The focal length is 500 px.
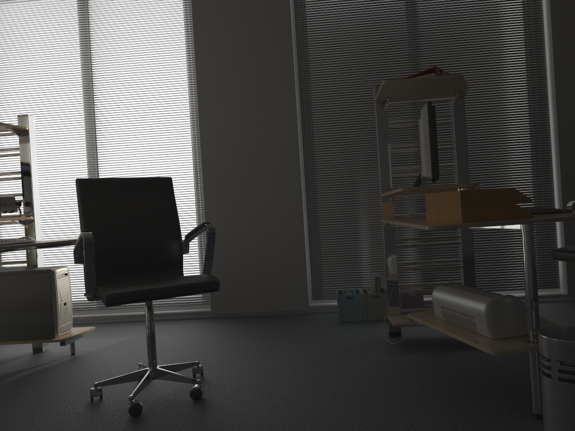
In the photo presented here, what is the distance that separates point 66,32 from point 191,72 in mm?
1217

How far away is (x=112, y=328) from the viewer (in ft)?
12.8

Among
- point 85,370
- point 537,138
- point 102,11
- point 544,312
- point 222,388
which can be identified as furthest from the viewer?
point 102,11

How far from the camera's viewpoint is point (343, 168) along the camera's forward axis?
4.03 metres

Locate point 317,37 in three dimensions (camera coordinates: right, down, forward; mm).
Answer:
(244, -1442, 4040)

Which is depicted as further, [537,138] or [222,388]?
[537,138]

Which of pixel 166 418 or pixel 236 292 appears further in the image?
pixel 236 292

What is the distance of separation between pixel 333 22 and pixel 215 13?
96 cm

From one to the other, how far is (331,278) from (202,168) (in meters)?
1.38

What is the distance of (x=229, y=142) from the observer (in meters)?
4.03

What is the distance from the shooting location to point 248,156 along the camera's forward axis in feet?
13.2

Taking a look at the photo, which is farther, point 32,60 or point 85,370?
point 32,60

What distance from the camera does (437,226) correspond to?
1701 mm

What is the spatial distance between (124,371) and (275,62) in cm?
258

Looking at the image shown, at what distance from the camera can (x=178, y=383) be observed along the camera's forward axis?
247 cm

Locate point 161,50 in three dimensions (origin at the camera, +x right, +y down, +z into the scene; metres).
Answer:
(-1.07, -1.41, 4.26)

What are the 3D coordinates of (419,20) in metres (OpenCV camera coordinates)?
(1.06, -1.56, 3.98)

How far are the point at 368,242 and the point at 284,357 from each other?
1.51 m

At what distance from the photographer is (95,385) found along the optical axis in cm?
228

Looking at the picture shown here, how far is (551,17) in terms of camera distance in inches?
151

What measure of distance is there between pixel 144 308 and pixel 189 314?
45cm

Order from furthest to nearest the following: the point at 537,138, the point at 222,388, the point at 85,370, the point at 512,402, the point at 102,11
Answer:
1. the point at 102,11
2. the point at 537,138
3. the point at 85,370
4. the point at 222,388
5. the point at 512,402

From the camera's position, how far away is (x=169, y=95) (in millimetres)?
4255
